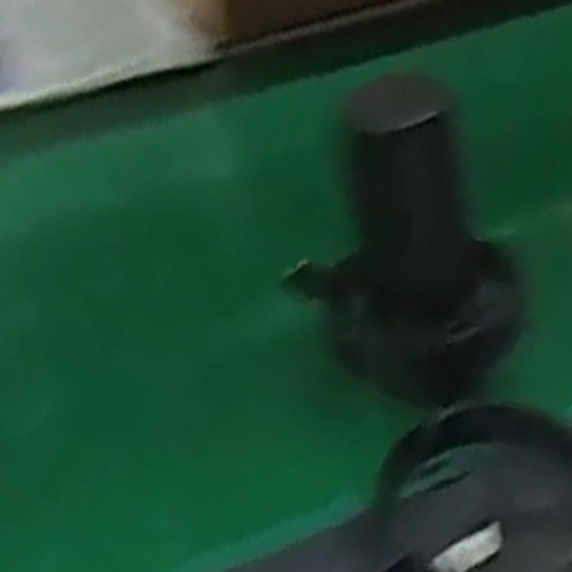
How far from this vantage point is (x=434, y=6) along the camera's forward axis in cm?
107.4

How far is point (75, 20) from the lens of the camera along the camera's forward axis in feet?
3.743

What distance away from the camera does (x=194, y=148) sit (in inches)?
36.71

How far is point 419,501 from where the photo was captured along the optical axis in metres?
0.547

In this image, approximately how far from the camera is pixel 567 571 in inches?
20.20

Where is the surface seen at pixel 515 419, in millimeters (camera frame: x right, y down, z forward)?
(103, 59, 558)

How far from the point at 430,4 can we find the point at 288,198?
0.257 meters

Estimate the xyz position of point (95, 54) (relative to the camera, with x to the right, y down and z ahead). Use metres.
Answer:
(-0.169, -0.206, 1.115)

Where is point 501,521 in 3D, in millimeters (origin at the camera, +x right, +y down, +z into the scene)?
(93, 100, 539)

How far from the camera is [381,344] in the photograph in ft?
1.977

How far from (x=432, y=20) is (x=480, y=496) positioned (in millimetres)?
633

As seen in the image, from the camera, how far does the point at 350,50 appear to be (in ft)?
3.365

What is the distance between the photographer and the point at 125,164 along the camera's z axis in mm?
944

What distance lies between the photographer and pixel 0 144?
958 mm
